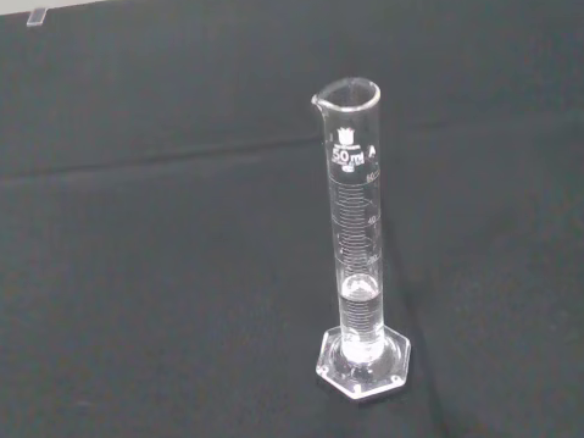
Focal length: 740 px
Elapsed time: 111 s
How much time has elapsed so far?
111 seconds
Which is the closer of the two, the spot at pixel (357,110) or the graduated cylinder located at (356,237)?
the spot at pixel (357,110)
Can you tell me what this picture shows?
A clear graduated cylinder with a hexagonal base, partly filled with a colorless liquid, stands on a dark cloth-like surface.
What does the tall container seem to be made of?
It seems to be made of clear glass.
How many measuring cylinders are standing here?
There is one measuring cylinder.
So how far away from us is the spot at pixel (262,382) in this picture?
46.8 centimetres
